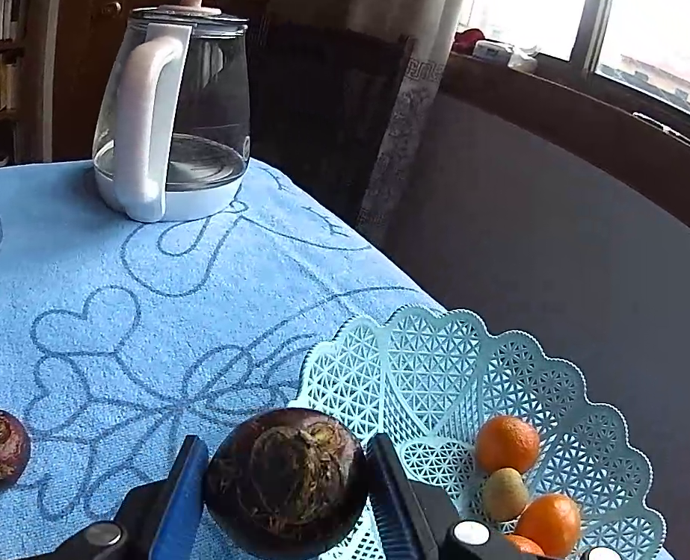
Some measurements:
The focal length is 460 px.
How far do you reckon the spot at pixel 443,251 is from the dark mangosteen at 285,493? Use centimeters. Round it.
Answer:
My estimate is 100 cm.
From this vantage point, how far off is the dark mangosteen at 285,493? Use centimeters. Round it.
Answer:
Close to 9 cm.
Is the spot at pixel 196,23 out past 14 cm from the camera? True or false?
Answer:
True.
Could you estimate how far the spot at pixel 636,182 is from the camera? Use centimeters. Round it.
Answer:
63 cm from the camera.
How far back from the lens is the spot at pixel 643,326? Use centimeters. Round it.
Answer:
Somewhere near 63 cm.
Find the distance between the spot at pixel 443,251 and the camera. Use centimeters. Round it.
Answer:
Approximately 106 cm.
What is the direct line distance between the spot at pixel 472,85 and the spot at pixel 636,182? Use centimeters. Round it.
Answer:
Straight line: 46 cm.
